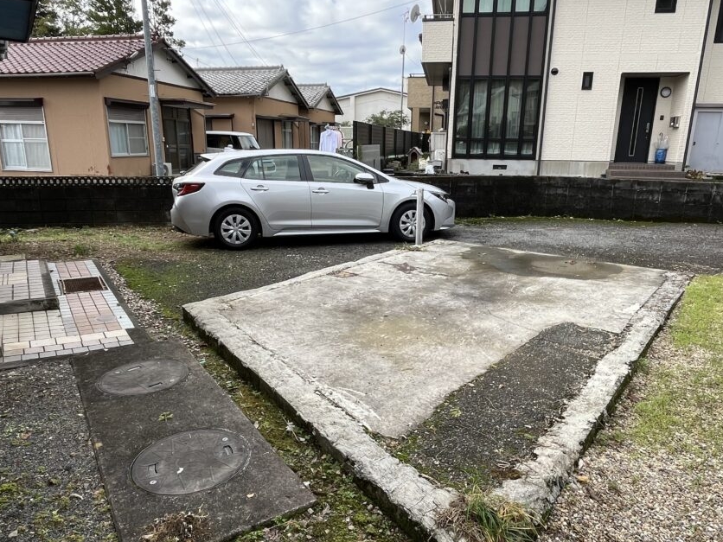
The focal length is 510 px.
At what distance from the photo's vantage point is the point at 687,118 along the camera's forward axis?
1477 cm

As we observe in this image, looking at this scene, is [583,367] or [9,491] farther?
[583,367]

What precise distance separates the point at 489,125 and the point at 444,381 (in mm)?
13897

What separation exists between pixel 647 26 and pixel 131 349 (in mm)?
16299

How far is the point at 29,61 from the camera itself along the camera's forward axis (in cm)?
1536

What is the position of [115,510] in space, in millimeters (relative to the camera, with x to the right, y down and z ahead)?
(-1066, 1039, 2206)

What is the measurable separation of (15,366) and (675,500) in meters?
4.09

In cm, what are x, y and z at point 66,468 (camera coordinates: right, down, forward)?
(-145, 98, 251)

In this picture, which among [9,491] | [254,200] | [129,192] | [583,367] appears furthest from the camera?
[129,192]

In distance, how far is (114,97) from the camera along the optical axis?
15.6 meters

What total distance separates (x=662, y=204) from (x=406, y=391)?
9162 millimetres

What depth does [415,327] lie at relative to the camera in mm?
4237

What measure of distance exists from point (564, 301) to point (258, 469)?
11.6 ft

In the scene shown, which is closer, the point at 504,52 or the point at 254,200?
the point at 254,200

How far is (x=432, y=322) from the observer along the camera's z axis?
435cm

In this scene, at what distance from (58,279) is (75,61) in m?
12.4

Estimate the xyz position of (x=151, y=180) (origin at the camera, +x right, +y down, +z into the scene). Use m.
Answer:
(-4.04, -1.75, 10.01)

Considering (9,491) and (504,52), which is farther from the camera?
(504,52)

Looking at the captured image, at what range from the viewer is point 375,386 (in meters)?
3.23

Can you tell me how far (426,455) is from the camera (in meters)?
2.57

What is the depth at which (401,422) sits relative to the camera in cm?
285

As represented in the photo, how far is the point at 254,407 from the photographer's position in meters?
3.13

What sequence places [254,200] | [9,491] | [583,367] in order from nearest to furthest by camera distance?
1. [9,491]
2. [583,367]
3. [254,200]
